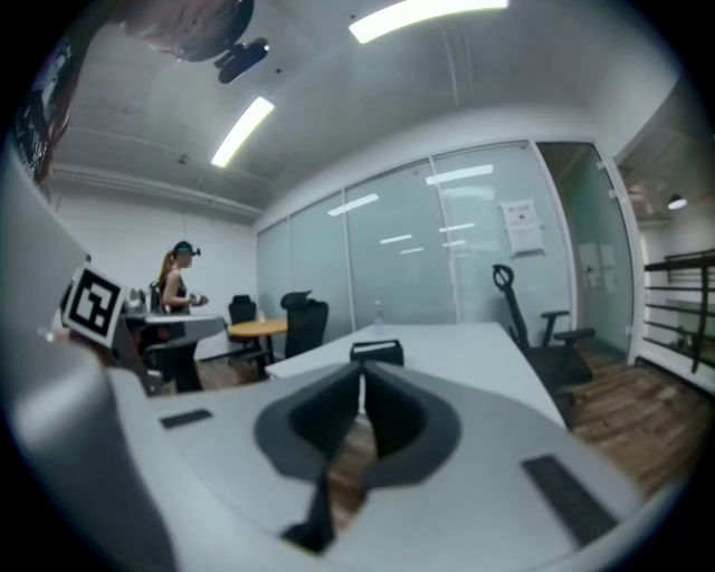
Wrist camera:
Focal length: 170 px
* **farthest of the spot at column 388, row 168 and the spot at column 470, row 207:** The spot at column 388, row 168
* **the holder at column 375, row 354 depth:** 0.6 m
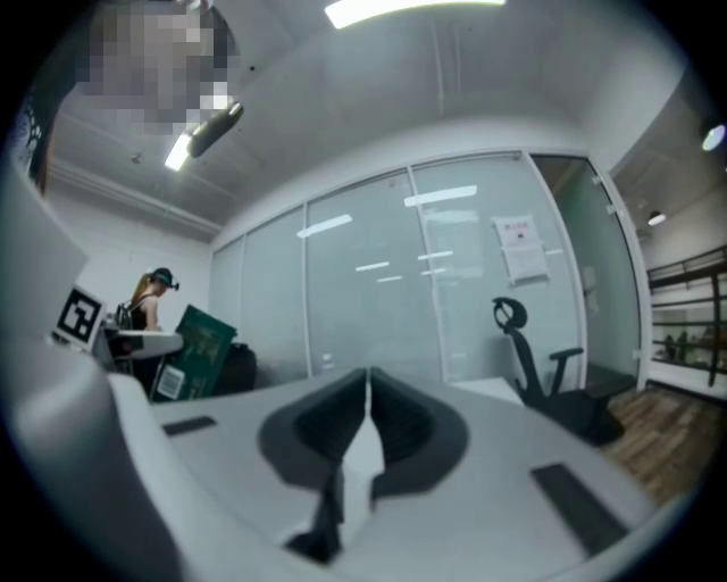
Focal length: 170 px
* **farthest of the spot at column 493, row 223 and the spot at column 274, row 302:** The spot at column 274, row 302
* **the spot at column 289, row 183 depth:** 1.8 m
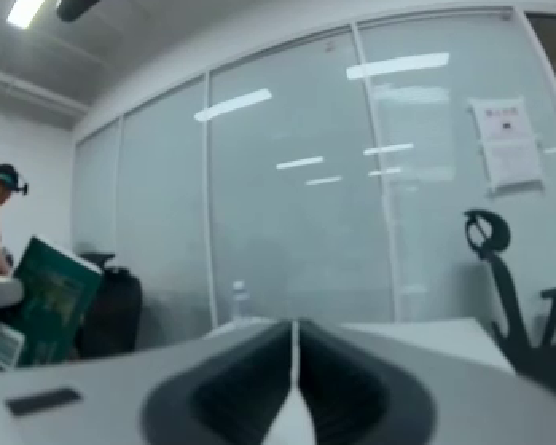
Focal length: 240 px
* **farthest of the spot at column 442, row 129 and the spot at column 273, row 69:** The spot at column 273, row 69
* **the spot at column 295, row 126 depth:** 1.3 m
